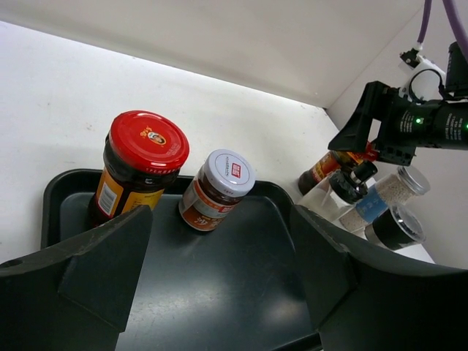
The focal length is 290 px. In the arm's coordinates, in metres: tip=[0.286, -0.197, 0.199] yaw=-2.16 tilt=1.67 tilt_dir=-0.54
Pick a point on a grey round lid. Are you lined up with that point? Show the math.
Grey round lid: at (413, 178)
Going straight down, the gripper lands at: (126, 323)
Gap right in the image ~ 0.351 m
Gap up in the image ~ 0.223 m
Image right, in the arm's axes = (cos(yaw), sin(yaw)) = (cos(-2.16), sin(-2.16)) = (-0.556, -0.831)
Image up, in the arm's axes = (-sin(yaw), cos(yaw)) = (0.831, -0.556)
Move = gap right * image right + gap up * image up = 0.351 * (-0.556, -0.831) + 0.223 * (0.831, -0.556) = (-0.010, -0.416) m
Goal = tip + move = (0.286, -0.197) + (-0.010, -0.416) = (0.276, -0.613) m
Distance to move = sqrt((-0.010)**2 + (-0.416)**2) = 0.416 m
Lined up (within 0.02 m)? 0.416 >= 0.02, so no
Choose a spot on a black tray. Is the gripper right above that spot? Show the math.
Black tray: at (223, 289)
Going straight down, the gripper lands at: (126, 323)
Gap right in the image ~ 0.100 m
Gap up in the image ~ 0.054 m
Image right, in the arm's axes = (cos(yaw), sin(yaw)) = (cos(-2.16), sin(-2.16)) = (-0.556, -0.831)
Image up, in the arm's axes = (-sin(yaw), cos(yaw)) = (0.831, -0.556)
Move = gap right * image right + gap up * image up = 0.100 * (-0.556, -0.831) + 0.054 * (0.831, -0.556) = (-0.011, -0.113) m
Goal = tip + move = (0.286, -0.197) + (-0.011, -0.113) = (0.275, -0.310) m
Distance to move = sqrt((-0.011)**2 + (-0.113)**2) = 0.114 m
Lined up (within 0.02 m)? 0.114 >= 0.02, so no
